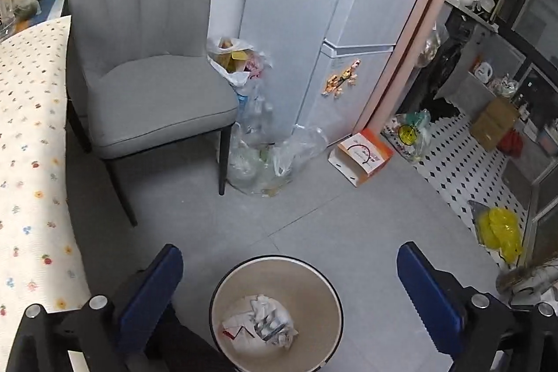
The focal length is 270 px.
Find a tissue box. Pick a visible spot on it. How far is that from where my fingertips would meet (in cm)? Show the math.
Where the fingertips would meet: pixel (287, 240), depth ~ 13.1 cm
Tissue box: pixel (362, 153), depth ~ 124.5 cm
Ahead = object depth - fingertip depth = 124.5 - 13.1 = 111.4 cm
Right of the fingertips ~ 35.5 cm
Down from the fingertips ~ -11.6 cm
Total distance = sqrt(ahead**2 + right**2 + down**2) = sqrt(111.4**2 + 35.5**2 + (-11.6)**2) = 117.5 cm
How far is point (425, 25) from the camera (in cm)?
91.7
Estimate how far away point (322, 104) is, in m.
1.000
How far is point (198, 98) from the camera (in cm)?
71.0
